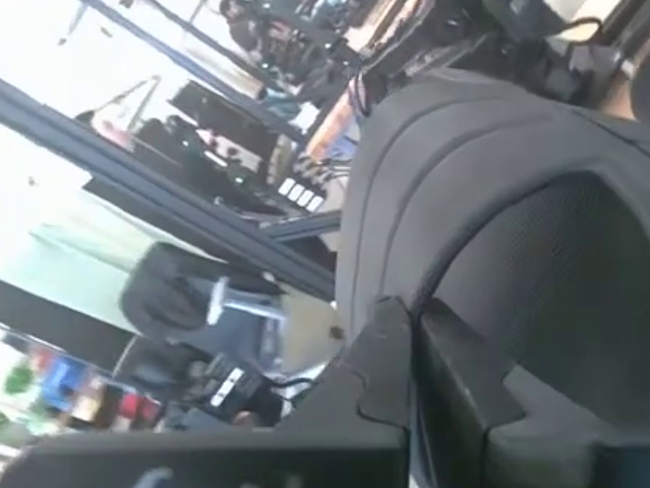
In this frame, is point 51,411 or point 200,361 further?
point 51,411

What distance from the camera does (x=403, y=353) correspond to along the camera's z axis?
77 millimetres

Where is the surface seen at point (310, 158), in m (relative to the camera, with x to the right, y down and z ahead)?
(-0.047, -0.310, 1.856)

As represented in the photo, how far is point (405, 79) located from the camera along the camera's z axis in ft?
2.20

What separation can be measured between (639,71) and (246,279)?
7.124 feet

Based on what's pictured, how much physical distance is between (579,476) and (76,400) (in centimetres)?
384.2

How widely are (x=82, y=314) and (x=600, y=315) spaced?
8.946 feet

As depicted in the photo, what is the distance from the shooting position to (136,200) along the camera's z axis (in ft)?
1.91

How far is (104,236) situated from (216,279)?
1037 mm

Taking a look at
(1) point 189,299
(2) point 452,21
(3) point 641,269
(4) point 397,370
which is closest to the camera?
(4) point 397,370

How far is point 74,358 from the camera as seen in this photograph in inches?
94.06

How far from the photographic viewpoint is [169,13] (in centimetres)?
253.3

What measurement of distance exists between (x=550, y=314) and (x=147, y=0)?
2745 millimetres

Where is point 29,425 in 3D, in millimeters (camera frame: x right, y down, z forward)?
(-1860, 1149, 3413)

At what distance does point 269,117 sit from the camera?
6.595 ft

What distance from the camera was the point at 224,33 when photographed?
2.48 meters

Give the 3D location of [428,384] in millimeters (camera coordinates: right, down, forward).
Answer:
(18, 24, 87)

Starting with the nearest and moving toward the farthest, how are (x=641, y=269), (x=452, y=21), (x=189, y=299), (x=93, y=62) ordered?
(x=641, y=269) → (x=452, y=21) → (x=189, y=299) → (x=93, y=62)

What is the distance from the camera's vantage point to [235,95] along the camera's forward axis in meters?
2.00

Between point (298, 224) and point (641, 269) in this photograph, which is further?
point (298, 224)

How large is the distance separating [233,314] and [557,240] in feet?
7.56

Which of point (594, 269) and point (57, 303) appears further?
point (57, 303)

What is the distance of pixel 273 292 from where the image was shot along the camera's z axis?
236.9cm
